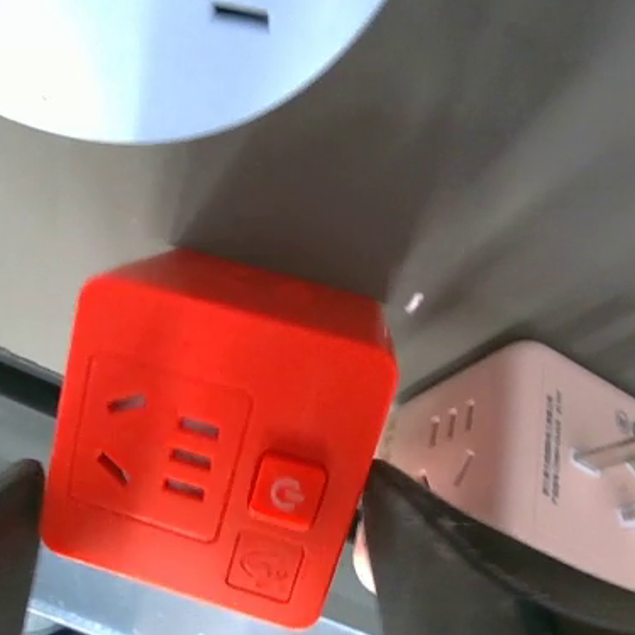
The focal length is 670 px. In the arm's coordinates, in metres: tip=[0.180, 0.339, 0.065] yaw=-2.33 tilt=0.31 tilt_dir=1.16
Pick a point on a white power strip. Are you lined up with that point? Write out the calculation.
White power strip: pixel (500, 437)
Where the gripper would land: (203, 469)
Error right in the image: about 0.062 m
Error up in the image: about 0.008 m
Image right, in the arm's axes = (cos(yaw), sin(yaw)) = (cos(-2.33), sin(-2.33)) = (-0.688, -0.725)
Image up, in the arm's axes = (-sin(yaw), cos(yaw)) = (0.725, -0.688)
Move = error right * image right + error up * image up = 0.062 * (-0.688, -0.725) + 0.008 * (0.725, -0.688) = (-0.037, -0.050) m
Target = tip + move = (0.180, 0.339) + (-0.037, -0.050) = (0.143, 0.289) m
Distance to move = sqrt((-0.037)^2 + (-0.050)^2) = 0.062 m
Lined up (within 0.02 m)? 0.062 >= 0.02, so no
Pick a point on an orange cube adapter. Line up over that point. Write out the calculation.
Orange cube adapter: pixel (229, 386)
Where the gripper would land: (203, 469)
Error right in the image: about 0.005 m
Error up in the image: about 0.034 m
Image right, in the arm's axes = (cos(yaw), sin(yaw)) = (cos(-2.33), sin(-2.33)) = (-0.688, -0.725)
Image up, in the arm's axes = (-sin(yaw), cos(yaw)) = (0.725, -0.688)
Move = error right * image right + error up * image up = 0.005 * (-0.688, -0.725) + 0.034 * (0.725, -0.688) = (0.021, -0.027) m
Target = tip + move = (0.180, 0.339) + (0.021, -0.027) = (0.201, 0.312) m
Distance to move = sqrt(0.021^2 + (-0.027)^2) = 0.034 m
Already lined up (within 0.02 m)? 0.034 >= 0.02, so no
